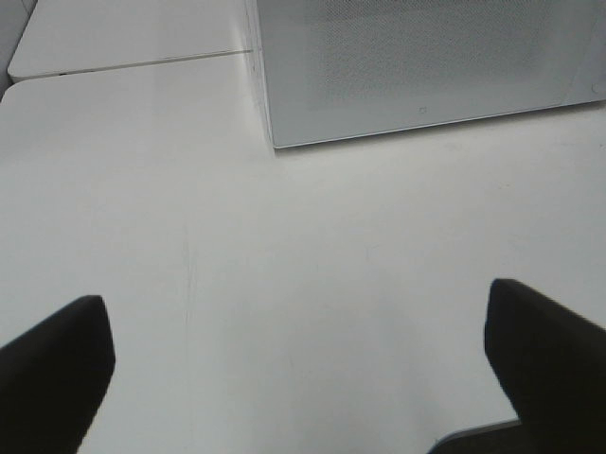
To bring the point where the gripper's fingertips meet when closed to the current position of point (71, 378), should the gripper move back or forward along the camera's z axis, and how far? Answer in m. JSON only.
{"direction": "back", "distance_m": 0.020}

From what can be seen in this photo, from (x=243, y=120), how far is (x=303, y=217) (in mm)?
177

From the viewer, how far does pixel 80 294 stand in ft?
1.410

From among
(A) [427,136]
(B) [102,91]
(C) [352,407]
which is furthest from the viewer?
(B) [102,91]

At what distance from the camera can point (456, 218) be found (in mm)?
470

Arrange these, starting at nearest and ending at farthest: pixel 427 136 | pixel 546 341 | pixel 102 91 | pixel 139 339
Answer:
pixel 546 341, pixel 139 339, pixel 427 136, pixel 102 91

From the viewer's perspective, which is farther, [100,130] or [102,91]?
[102,91]

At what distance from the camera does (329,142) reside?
552 mm

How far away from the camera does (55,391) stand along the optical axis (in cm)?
9.5

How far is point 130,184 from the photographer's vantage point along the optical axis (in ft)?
1.711

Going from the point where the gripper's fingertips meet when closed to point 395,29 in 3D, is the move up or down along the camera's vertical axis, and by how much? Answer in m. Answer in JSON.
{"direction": "up", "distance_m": 0.198}

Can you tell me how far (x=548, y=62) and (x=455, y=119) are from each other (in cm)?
10.8

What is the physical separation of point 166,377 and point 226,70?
0.439m

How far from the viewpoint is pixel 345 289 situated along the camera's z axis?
0.421 metres

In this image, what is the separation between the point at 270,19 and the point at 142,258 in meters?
0.252

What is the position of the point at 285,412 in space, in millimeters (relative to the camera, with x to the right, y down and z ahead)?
(-12, 155, 354)

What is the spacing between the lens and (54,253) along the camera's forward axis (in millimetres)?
463

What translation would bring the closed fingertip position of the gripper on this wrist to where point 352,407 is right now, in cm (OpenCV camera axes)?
(3.9, 12.0, 23.4)

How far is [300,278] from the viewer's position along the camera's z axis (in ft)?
1.413

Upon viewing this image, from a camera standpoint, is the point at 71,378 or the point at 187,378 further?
the point at 187,378

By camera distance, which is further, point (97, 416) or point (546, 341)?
point (97, 416)

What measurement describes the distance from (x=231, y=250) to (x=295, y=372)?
137 mm

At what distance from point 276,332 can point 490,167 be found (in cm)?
29.7

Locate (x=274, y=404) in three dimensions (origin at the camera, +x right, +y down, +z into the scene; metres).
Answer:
(-0.021, 0.151, 0.358)

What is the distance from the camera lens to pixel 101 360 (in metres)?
0.115

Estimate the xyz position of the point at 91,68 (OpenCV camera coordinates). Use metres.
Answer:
(-0.304, -0.200, 0.682)

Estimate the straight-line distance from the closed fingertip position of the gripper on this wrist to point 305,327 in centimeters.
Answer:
28.7
